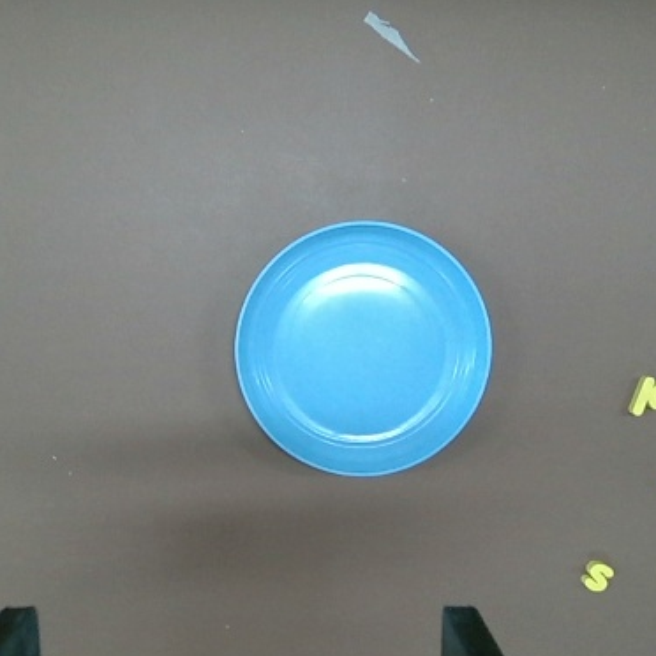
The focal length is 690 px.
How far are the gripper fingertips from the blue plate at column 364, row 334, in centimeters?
approx 39.8 cm
